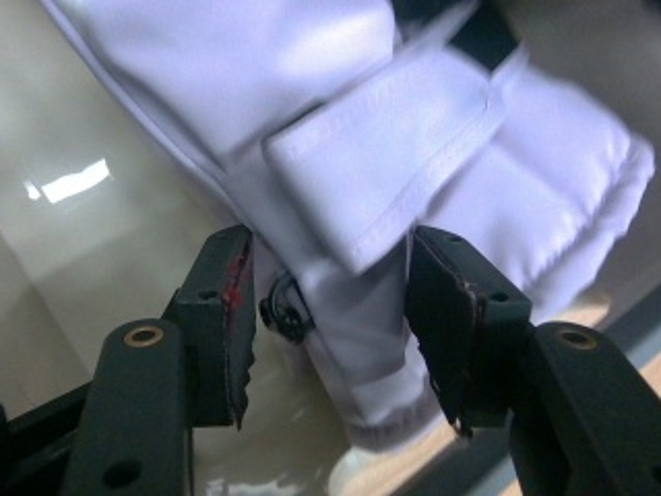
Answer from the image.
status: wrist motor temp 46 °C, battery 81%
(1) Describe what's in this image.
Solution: A dark two-jaw gripper is positioned around a pale white-lavender fabric item with a strap or flap across it, above a shiny light-coloured surface.
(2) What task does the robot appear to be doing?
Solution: Grasping a fabric item
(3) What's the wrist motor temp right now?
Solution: The wrist motor is at 46 °C.
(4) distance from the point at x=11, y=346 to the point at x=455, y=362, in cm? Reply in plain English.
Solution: About 13.1 cm, straight-line.
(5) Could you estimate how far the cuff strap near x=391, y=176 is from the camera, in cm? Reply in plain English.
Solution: It's 8.5 cm away.
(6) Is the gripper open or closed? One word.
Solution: Open
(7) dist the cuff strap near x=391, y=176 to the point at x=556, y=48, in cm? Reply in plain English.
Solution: Best guess: 9.1 cm.
